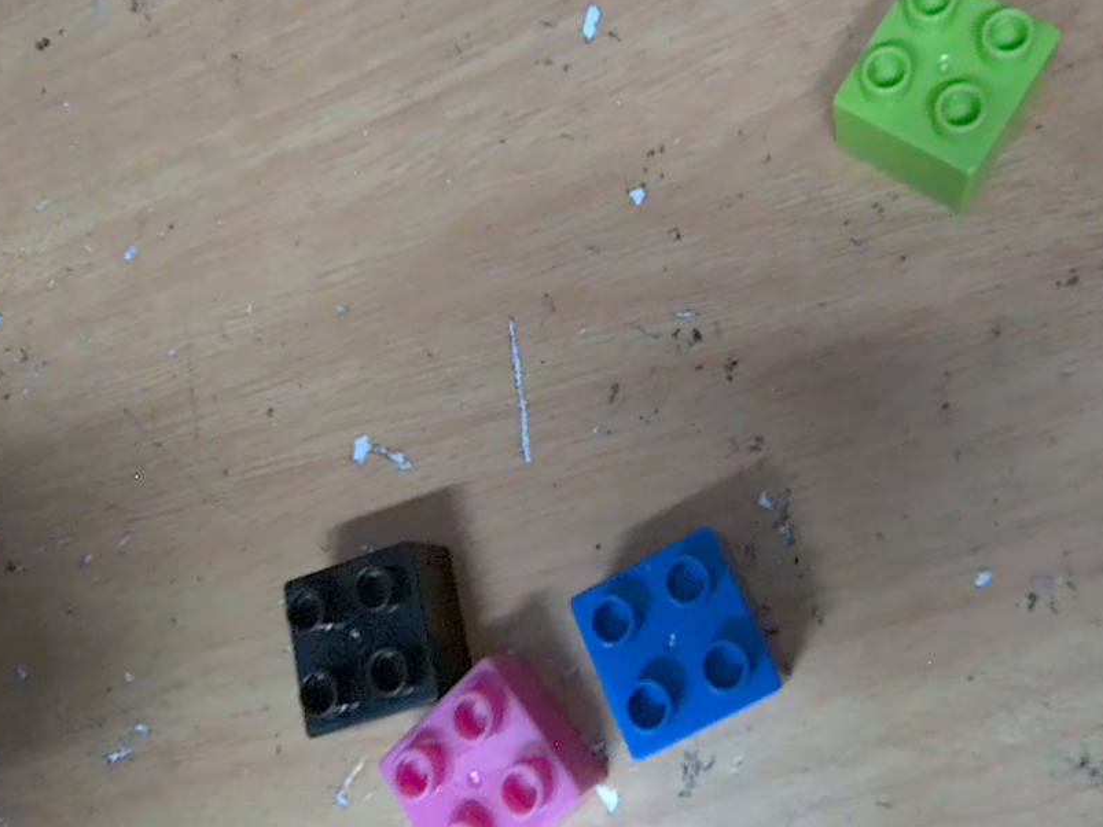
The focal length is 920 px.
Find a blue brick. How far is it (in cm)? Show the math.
Location: (677, 638)
Edge pixels: (600, 682), (752, 605)
Apparent size = √((752 - 600)² + (682 - 605)²) = 170 px
Real size ≈ 3.2 cm
Depth = focal length · real size / apparent size = 920 · 3.2 / 170 = 17.3 cm
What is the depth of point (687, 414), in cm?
20.3
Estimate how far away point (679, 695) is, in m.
0.17
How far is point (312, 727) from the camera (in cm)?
19.2
